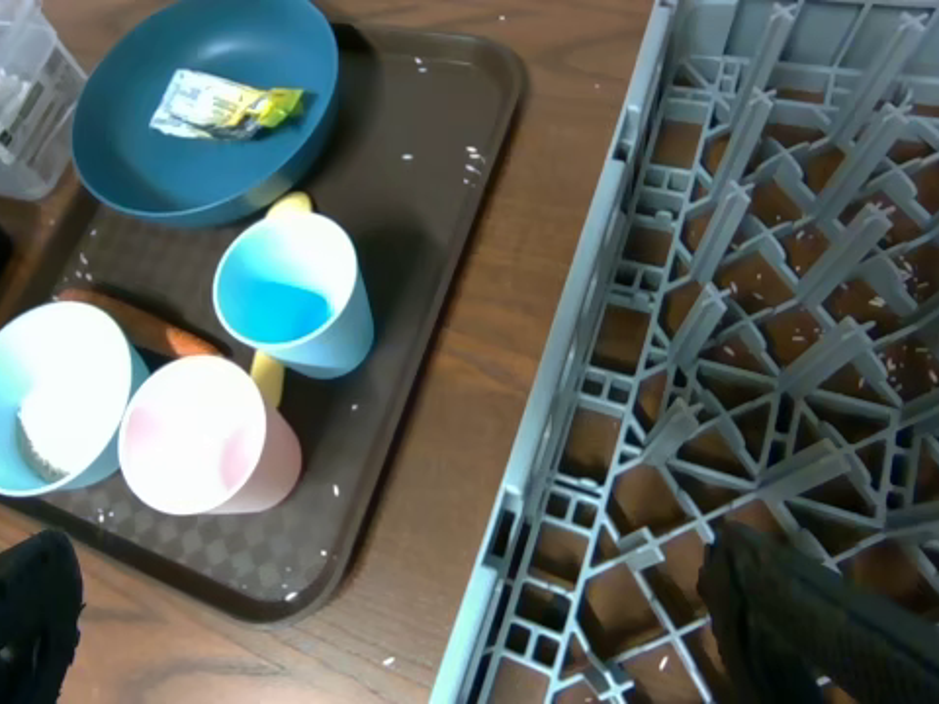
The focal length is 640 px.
### Would pulling the cups near column 288, row 294 to the right bring it closer to the centre of the photo?
(A) no (B) yes
(B)

### If the cups near column 288, row 294 were moved across to the opposite side of the gripper, which way would it go in the image, right or left?
(A) right (B) left
(A)

